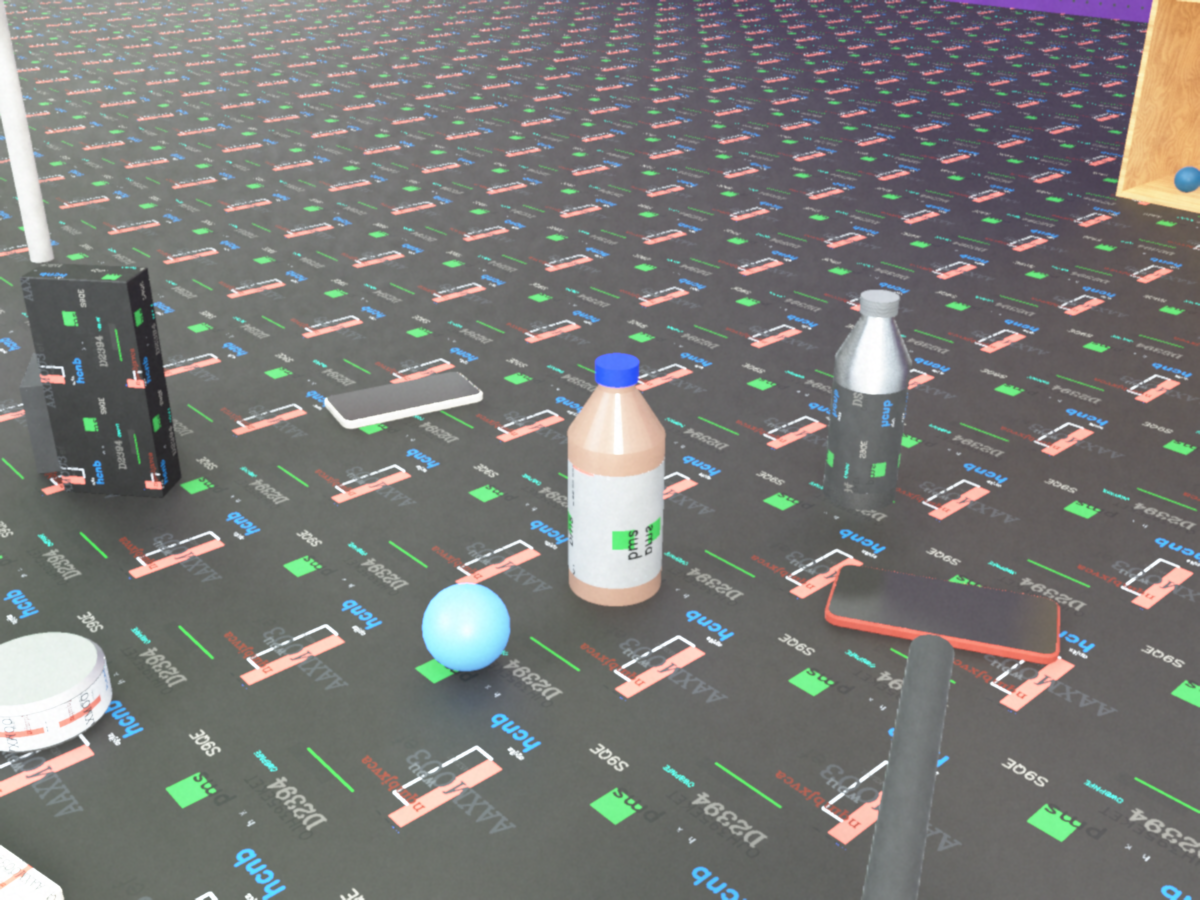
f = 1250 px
Roughly how far is the box located at (103, 378) from the bottle located at (868, 408) in the actual scene?
The box located at (103, 378) and the bottle located at (868, 408) are 61.5 centimetres apart.

How far is the bottle located at (868, 408) from me, looking through this camera?
Looking through the camera, the bottle located at (868, 408) is about 99.7 centimetres away.

Depth of the surface at (456, 394) from the viewer?
The distance from the camera to the surface at (456, 394) is 122.7 centimetres.

Who is nearer to the camera, the surface at (538, 436) or the box located at (103, 378)?
From the camera's viewpoint, the closer of the surface at (538, 436) and the box located at (103, 378) is the box located at (103, 378).

